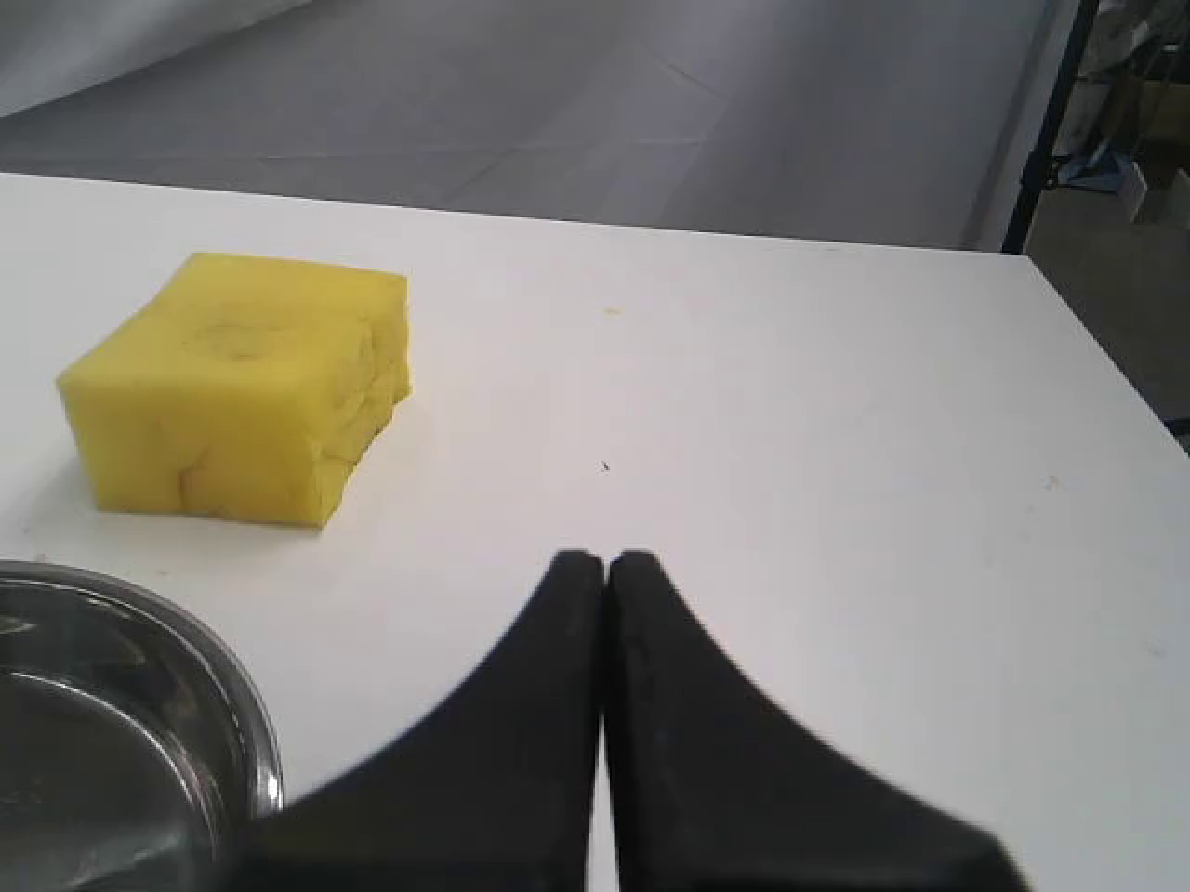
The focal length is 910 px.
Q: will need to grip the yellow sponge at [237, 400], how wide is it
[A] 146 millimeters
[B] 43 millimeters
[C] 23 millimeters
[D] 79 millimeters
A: [A] 146 millimeters
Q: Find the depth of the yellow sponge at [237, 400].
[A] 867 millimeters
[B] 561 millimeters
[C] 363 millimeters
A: [C] 363 millimeters
